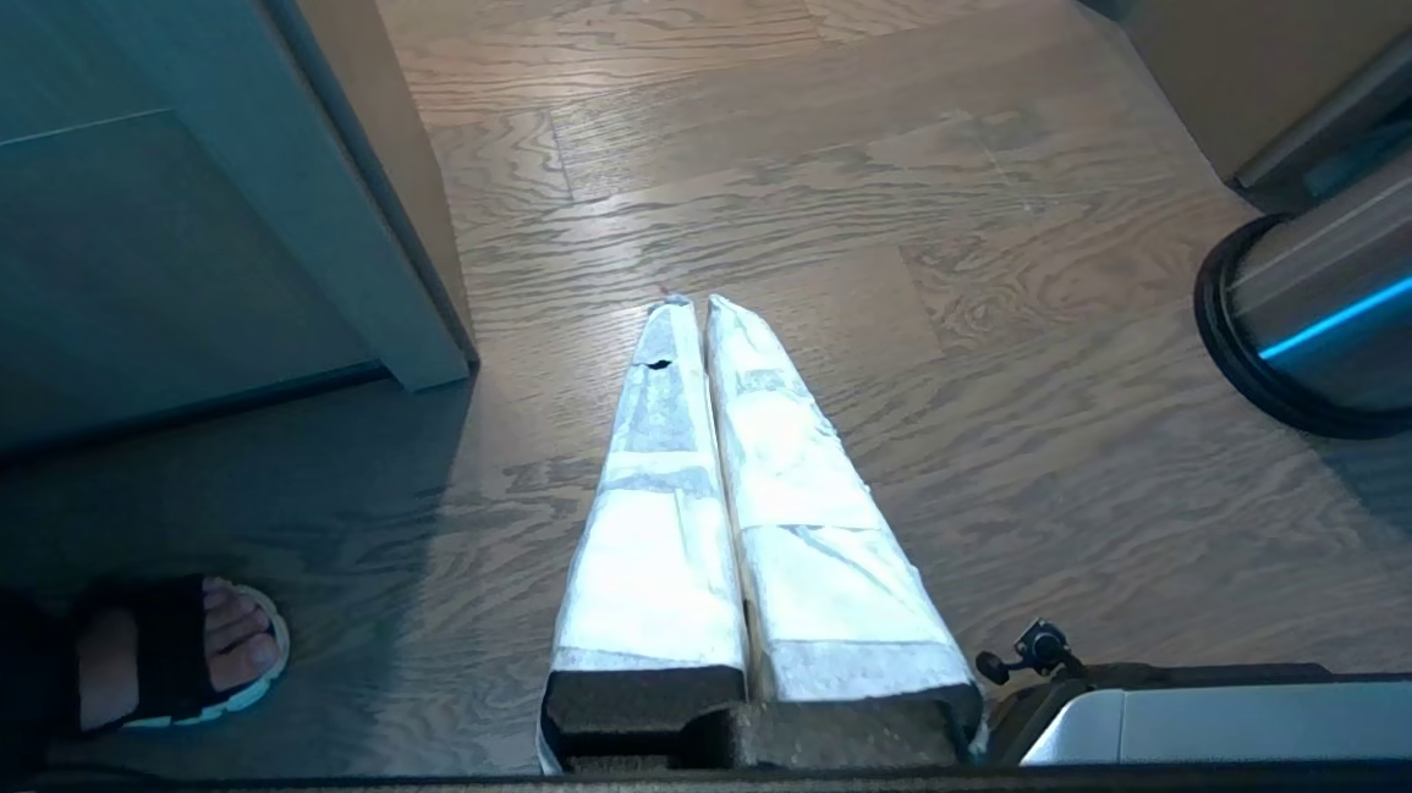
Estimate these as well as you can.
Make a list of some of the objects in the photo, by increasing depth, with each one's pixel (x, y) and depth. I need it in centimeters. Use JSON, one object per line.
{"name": "black slide sandal", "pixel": [169, 615], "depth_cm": 64.4}
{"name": "metal trash can", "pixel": [1308, 315], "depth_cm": 67.2}

